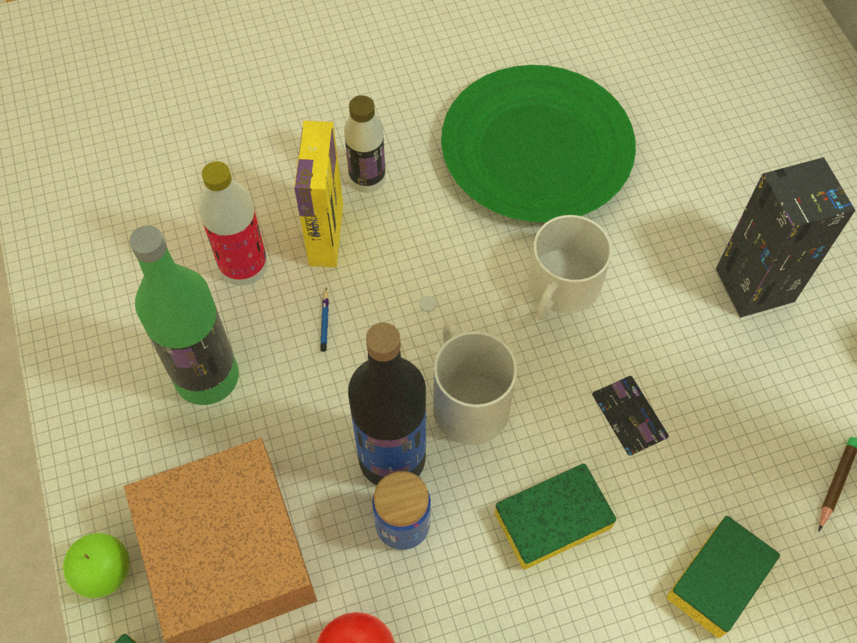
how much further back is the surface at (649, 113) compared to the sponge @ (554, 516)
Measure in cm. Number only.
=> 28.7
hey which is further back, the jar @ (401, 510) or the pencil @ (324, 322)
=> pencil
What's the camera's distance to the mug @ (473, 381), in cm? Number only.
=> 122.0
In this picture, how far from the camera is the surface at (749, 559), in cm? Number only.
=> 109.1
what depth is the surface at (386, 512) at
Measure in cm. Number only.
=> 105.1
